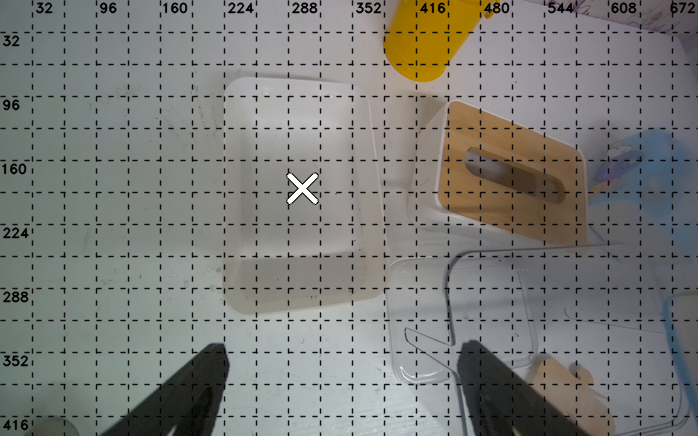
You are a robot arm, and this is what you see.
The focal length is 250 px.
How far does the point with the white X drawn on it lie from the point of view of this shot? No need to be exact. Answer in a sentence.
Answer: The point with the white X drawn on it has a depth from the camera of 25 centimeters.
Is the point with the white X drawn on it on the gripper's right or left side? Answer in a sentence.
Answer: To line up with the point with the white X drawn on it, the gripper must shift left.
